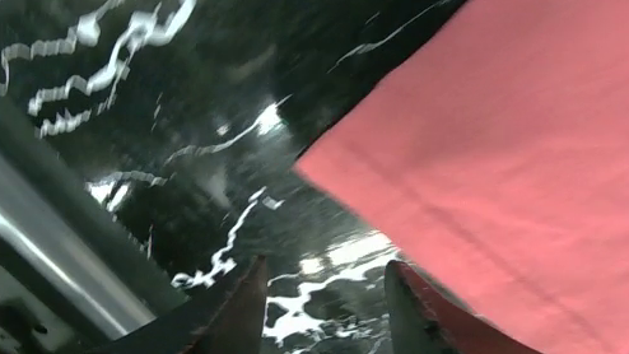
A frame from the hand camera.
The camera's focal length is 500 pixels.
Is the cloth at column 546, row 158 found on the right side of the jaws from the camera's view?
Yes
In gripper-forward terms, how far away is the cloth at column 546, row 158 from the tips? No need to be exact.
~5 cm
